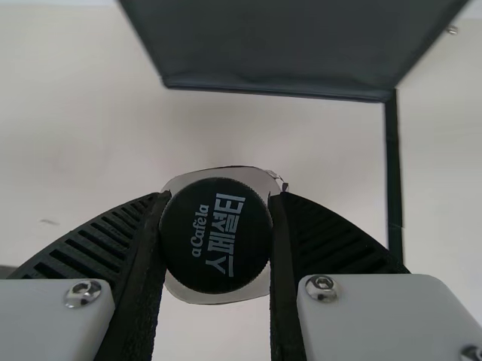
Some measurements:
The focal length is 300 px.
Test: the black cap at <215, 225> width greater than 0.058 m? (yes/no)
no

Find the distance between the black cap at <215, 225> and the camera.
0.092 m

